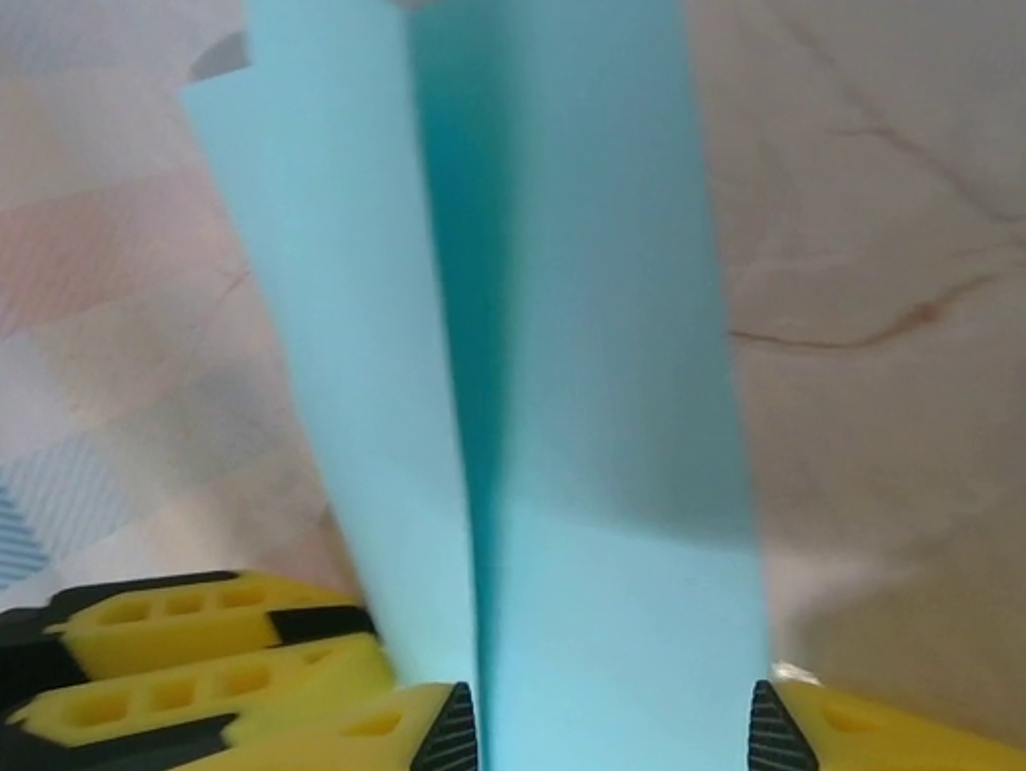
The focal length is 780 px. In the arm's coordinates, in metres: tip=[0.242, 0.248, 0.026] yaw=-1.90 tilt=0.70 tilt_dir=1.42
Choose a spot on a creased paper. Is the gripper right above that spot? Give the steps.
Creased paper: pixel (569, 444)
Where the gripper would land: (693, 633)
Offset right in the image ≈ -0.020 m
Offset up in the image ≈ 0.023 m
Image right, in the arm's axes = (cos(yaw), sin(yaw)) = (cos(-1.90), sin(-1.90)) = (-0.323, -0.946)
Image up, in the arm's axes = (-sin(yaw), cos(yaw)) = (0.946, -0.323)
Move = offset right × image right + offset up × image up = -0.020 × (-0.323, -0.946) + 0.023 × (0.946, -0.323) = (0.028, 0.011) m
New position = tip + move = (0.242, 0.248) + (0.028, 0.011) = (0.270, 0.259) m
Distance to move = √(0.028² + 0.011²) = 0.030 m
Lined up (within 0.02 m)? 0.030 ≥ 0.02, so no
